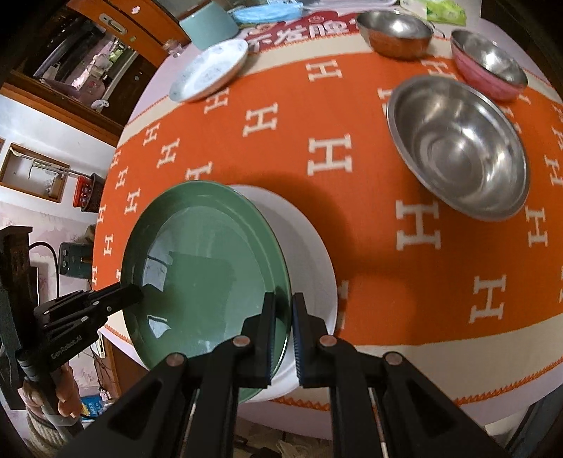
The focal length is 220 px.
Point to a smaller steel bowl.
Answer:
[394, 31]

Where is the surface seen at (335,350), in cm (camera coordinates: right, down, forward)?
(2.0, 4.0, 7.1)

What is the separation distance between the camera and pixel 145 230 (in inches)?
6.73

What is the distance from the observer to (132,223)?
30.9 centimetres

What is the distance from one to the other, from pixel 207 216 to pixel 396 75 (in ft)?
0.930

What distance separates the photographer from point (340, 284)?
182 millimetres

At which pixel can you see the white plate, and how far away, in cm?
[314, 257], 17.5 cm

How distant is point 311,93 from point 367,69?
90mm

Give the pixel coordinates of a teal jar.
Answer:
(209, 26)

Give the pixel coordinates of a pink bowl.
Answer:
(489, 64)

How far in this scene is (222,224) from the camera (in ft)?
0.466

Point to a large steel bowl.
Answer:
(456, 145)

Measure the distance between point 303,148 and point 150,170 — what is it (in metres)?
0.276

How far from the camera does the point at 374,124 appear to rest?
0.621ft

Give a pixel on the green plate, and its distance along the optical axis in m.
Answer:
(204, 268), 0.145 m

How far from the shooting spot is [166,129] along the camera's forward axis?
12.55 inches

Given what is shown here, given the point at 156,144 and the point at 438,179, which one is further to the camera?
the point at 156,144

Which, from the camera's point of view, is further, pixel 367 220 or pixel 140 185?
pixel 140 185

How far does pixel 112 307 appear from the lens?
14.0 centimetres

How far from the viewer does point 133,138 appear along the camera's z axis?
1.230 feet

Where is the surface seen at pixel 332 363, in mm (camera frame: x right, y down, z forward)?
(18, 44, 69)

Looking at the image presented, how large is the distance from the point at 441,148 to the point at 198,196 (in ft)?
0.760

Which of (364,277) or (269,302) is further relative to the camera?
(364,277)
